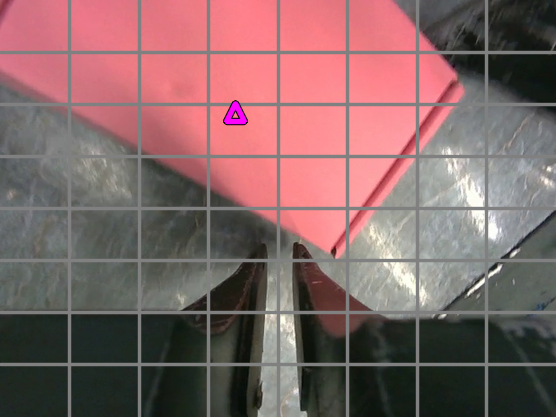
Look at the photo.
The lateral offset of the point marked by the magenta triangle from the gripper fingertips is 12 mm to the left.
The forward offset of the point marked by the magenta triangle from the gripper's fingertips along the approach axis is 6 mm.
